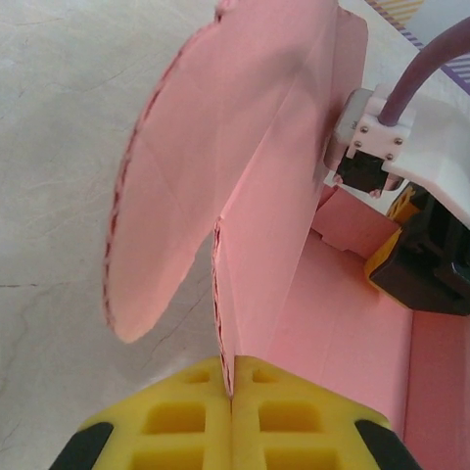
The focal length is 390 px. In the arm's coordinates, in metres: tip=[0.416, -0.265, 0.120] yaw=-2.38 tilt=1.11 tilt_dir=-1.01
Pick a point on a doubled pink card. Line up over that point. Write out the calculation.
Doubled pink card: at (289, 87)
Where the gripper would land: (146, 438)
Gap right in the image ≈ 0.006 m
Gap up in the image ≈ 0.079 m
Image right, in the arm's axes = (cos(yaw), sin(yaw)) = (cos(-2.38), sin(-2.38)) = (-0.724, -0.690)
Image up, in the arm's axes = (-sin(yaw), cos(yaw)) = (0.690, -0.724)
Move = gap right × image right + gap up × image up = 0.006 × (-0.724, -0.690) + 0.079 × (0.690, -0.724) = (0.050, -0.061) m
Target = tip + move = (0.416, -0.265) + (0.050, -0.061) = (0.466, -0.326) m
Distance to move = √(0.050² + (-0.061)²) = 0.079 m
Lined up to begin with (within 0.02 m)? 0.079 ≥ 0.02, so no
